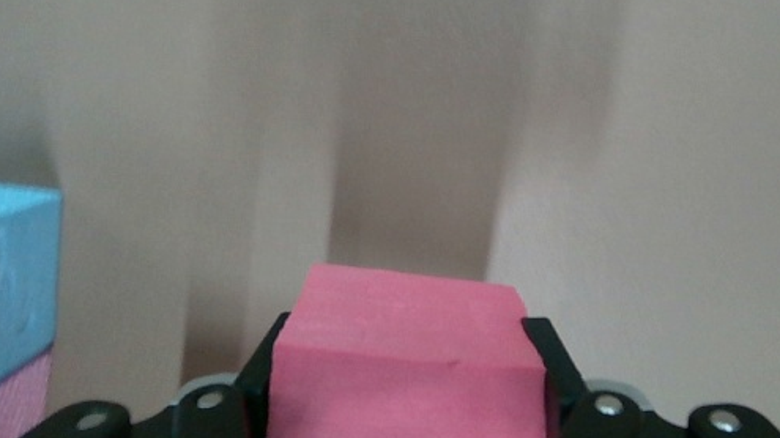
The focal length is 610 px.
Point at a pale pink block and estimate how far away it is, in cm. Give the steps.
Location: (408, 377)
Endpoints: (271, 386), (542, 386)
Apparent size = 542 − 271 = 271 px
Actual size ≈ 5.4 cm
Distance = focal length × actual size ÷ apparent size = 610 × 5.4 ÷ 271 = 12.2 cm
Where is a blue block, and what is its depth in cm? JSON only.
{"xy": [2, 227], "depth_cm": 20.8}
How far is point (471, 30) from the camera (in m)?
0.224
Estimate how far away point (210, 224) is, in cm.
23.5
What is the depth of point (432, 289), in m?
0.166
